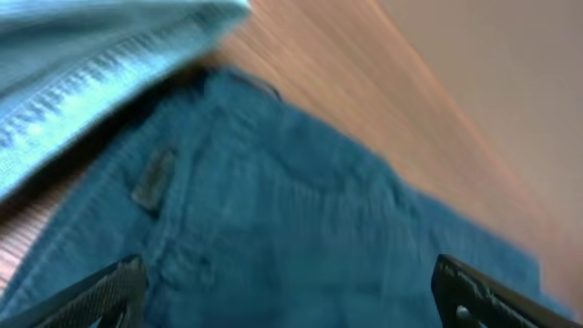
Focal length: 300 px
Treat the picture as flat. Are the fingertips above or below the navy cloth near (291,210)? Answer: Below.
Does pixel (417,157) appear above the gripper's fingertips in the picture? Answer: Yes.
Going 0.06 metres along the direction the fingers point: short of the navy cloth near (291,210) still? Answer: Yes.
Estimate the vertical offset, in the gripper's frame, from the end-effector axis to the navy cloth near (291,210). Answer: 0.055 metres down.
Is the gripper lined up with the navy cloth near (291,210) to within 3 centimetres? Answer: No.
